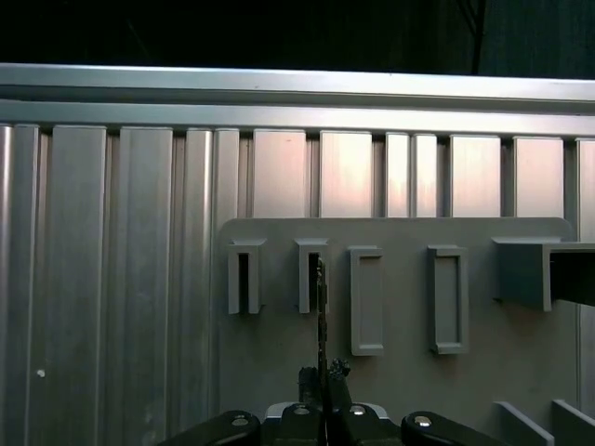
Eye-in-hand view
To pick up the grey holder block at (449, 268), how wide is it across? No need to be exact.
0.02 metres
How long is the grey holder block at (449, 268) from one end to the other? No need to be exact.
0.06 metres
